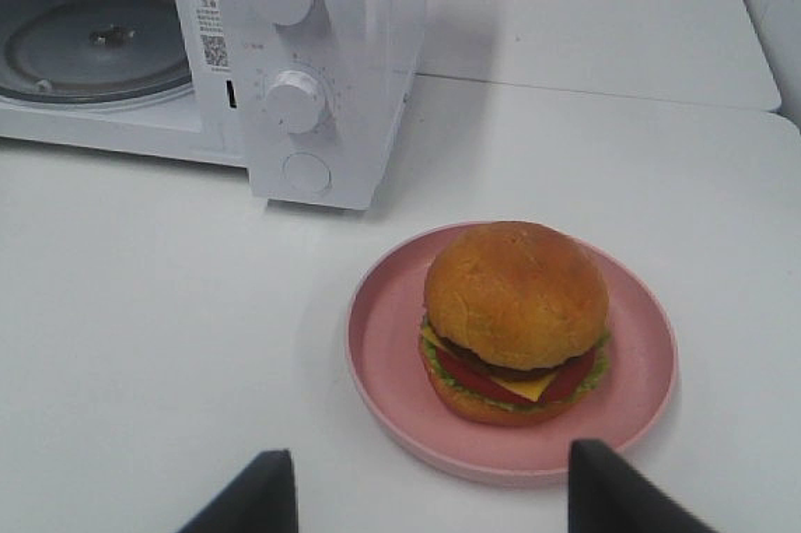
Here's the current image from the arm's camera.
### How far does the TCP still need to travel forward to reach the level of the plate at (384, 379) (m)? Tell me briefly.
Looking down the gripper's axis, the fingertips are behind the plate at (384, 379) by 0.292 metres.

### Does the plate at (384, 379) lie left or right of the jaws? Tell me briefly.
The side of the gripper that the plate at (384, 379) is on is the left.

